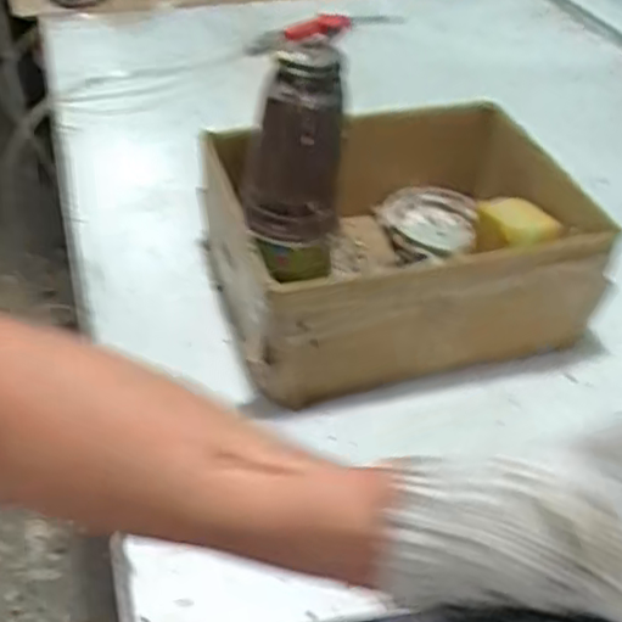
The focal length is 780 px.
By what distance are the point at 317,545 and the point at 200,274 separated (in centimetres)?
55.0

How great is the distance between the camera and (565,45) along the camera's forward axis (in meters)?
1.272

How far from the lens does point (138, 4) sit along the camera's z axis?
4.285 feet

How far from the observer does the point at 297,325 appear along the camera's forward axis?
598mm

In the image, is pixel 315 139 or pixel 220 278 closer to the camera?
pixel 315 139

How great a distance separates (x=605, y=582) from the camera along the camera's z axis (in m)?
0.203

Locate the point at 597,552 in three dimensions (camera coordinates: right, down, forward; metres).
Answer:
(0.077, 0.065, 0.210)

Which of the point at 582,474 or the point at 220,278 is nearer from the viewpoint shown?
the point at 582,474

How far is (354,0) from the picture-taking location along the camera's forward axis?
4.276ft

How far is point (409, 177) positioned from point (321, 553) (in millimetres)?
626

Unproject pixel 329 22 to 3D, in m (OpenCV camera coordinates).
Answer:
(0.029, -0.453, 1.237)

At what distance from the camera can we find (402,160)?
809mm

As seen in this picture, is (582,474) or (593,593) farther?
(582,474)

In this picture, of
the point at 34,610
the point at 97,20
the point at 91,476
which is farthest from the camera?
the point at 34,610

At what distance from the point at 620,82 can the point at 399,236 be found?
610 mm

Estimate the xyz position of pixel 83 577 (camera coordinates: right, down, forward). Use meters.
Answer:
(-0.417, 0.488, 1.410)

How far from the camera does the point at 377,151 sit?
0.789m

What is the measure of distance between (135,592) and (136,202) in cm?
47.0

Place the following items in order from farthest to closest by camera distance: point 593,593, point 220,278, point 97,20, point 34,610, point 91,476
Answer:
point 34,610
point 97,20
point 220,278
point 91,476
point 593,593

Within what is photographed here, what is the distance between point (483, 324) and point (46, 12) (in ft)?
3.449

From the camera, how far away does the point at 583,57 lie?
125.3 centimetres

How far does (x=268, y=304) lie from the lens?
1.911 feet

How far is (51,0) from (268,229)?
88.3 centimetres
